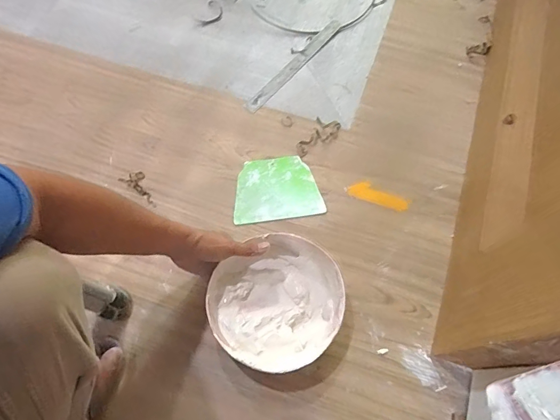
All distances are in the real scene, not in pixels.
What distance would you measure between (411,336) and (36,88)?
2.953ft

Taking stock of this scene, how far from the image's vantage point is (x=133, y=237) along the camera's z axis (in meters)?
0.494

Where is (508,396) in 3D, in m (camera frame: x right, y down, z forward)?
(0.195, 0.159, 0.336)

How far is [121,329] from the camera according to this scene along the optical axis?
63.9 centimetres

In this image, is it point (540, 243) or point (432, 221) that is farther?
point (432, 221)

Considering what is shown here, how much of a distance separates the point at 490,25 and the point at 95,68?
0.897 m

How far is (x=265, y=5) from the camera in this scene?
929mm

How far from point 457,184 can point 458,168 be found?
33mm

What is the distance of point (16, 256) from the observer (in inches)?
12.21

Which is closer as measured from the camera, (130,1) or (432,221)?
(432,221)

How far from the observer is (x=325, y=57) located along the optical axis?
87.1 cm

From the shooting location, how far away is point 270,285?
654mm

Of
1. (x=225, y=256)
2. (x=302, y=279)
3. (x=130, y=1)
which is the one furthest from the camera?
(x=130, y=1)

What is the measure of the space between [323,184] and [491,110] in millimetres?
327

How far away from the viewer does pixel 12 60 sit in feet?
2.902

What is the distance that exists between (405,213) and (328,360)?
0.296m

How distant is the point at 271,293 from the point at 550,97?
1.882ft

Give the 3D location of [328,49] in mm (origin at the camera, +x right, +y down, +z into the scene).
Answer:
(109, -360, 881)

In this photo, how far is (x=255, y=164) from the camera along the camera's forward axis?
0.768m

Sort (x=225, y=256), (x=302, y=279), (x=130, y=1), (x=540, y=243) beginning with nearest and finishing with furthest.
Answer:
(x=540, y=243)
(x=225, y=256)
(x=302, y=279)
(x=130, y=1)

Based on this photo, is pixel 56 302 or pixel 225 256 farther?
pixel 225 256

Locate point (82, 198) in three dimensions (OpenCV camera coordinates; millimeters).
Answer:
(-212, -12, 422)

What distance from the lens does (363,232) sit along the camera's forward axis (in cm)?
71.2
